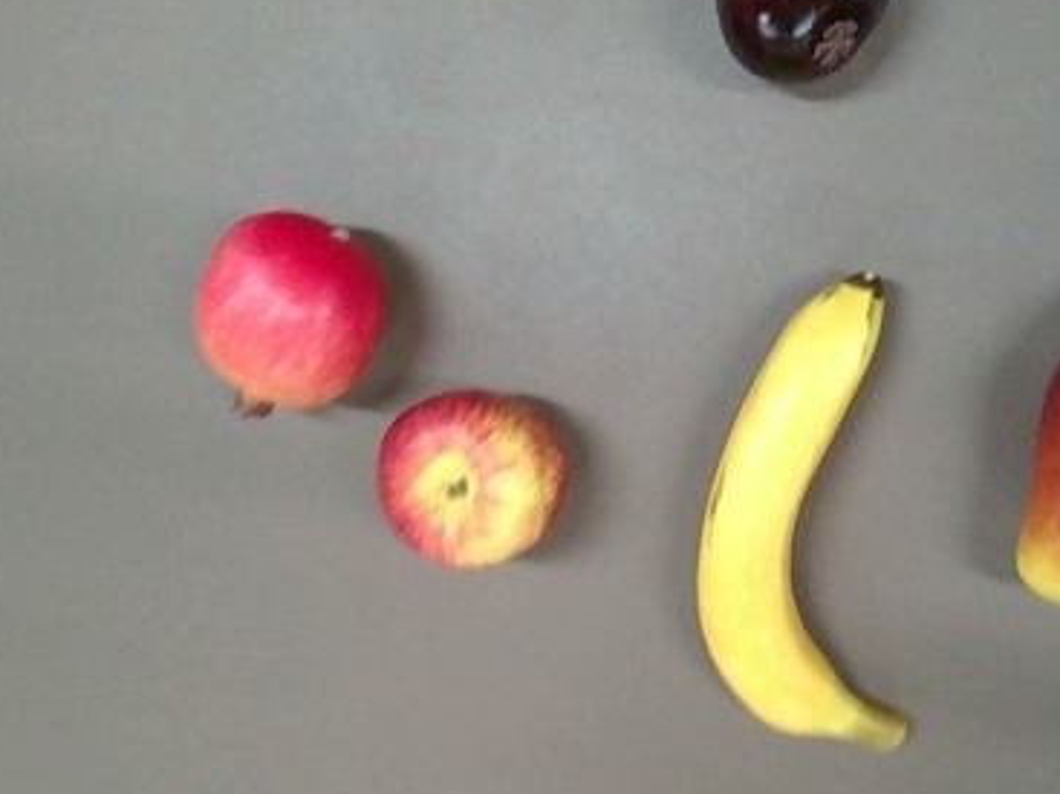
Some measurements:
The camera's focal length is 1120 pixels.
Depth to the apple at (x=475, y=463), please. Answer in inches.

17.2

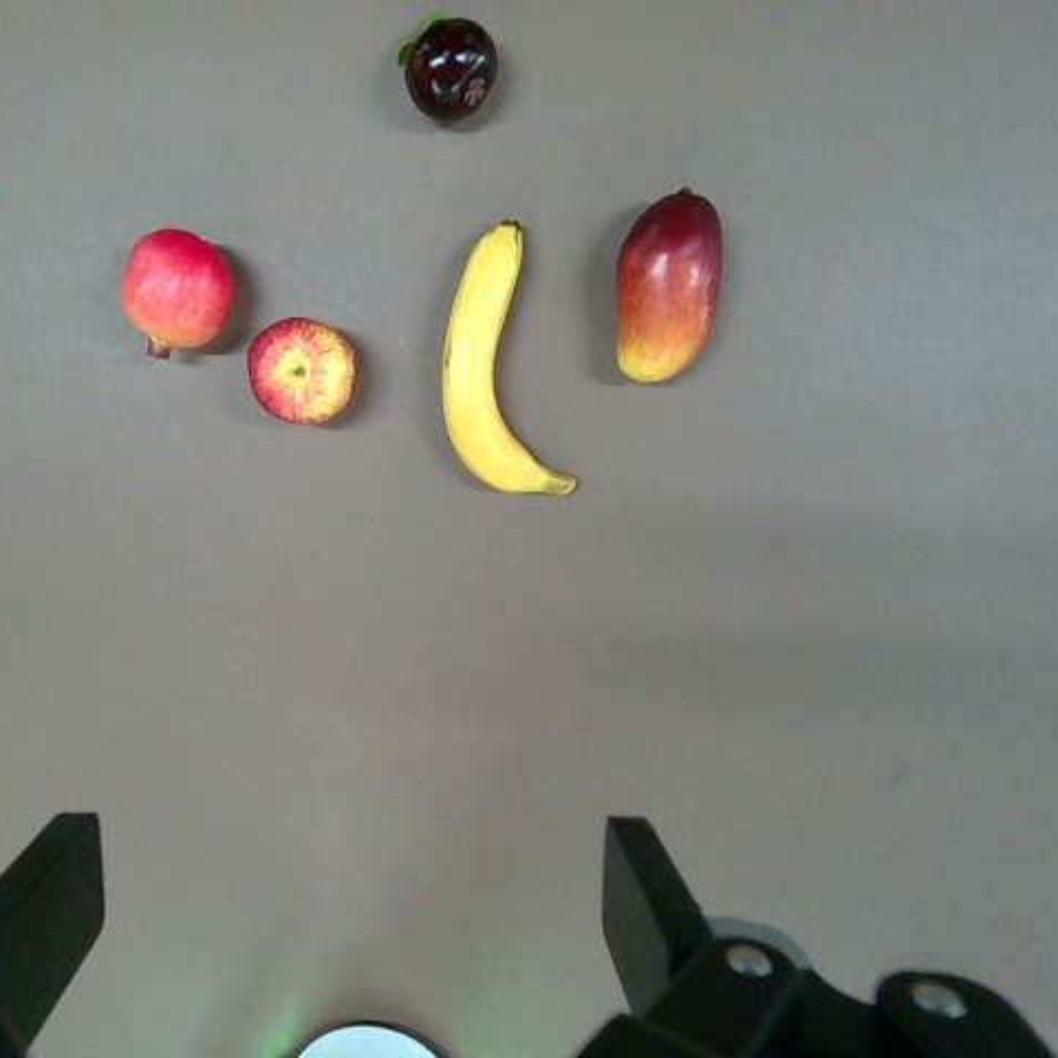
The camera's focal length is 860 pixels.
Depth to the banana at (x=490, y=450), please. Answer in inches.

23.5

